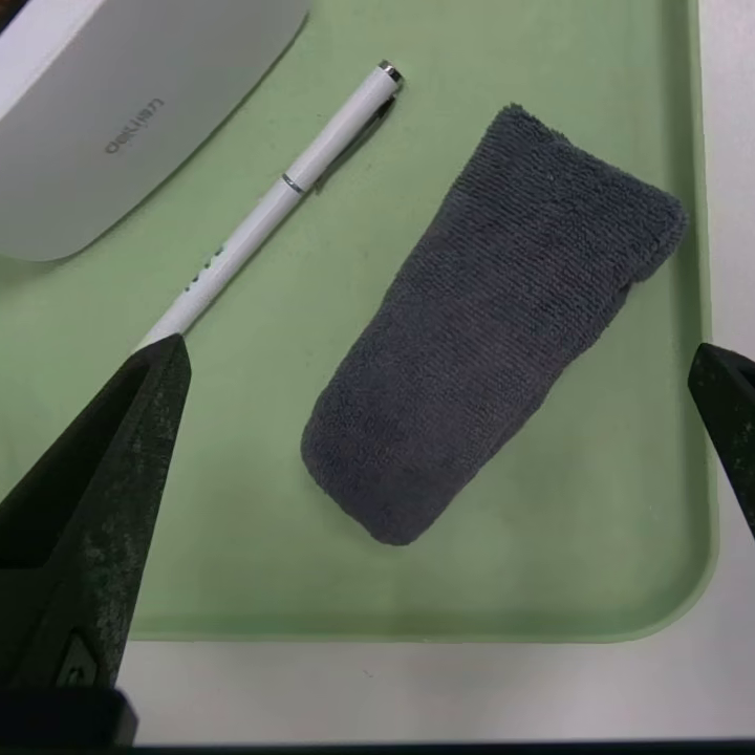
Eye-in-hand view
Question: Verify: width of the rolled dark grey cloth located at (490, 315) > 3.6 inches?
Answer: no

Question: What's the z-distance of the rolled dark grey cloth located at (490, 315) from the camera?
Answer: 6.8 inches

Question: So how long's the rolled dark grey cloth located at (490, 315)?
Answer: 4.6 inches

